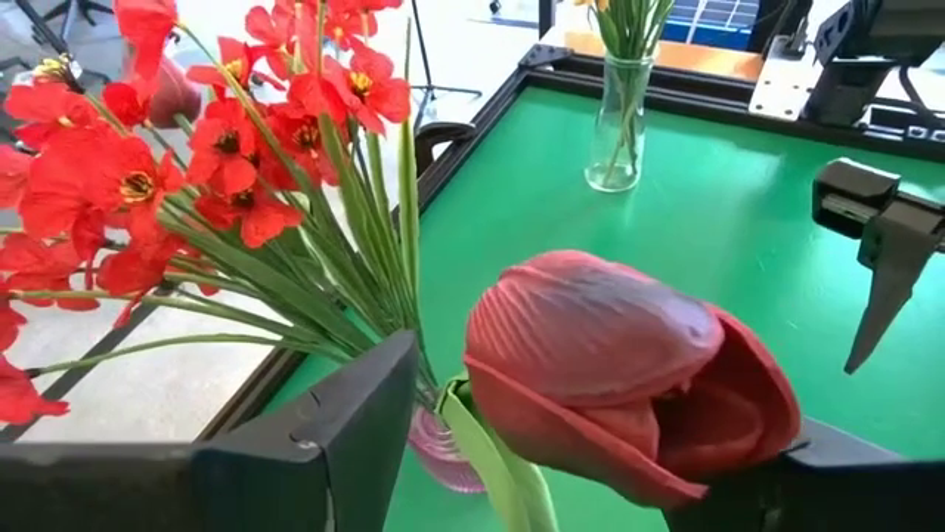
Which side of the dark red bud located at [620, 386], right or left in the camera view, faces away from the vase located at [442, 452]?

right

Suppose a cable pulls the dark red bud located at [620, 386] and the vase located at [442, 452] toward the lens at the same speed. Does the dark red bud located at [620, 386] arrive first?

yes

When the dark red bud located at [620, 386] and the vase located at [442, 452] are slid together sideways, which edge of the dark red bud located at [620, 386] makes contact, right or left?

left

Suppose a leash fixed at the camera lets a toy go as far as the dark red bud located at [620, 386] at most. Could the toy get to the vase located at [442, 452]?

no

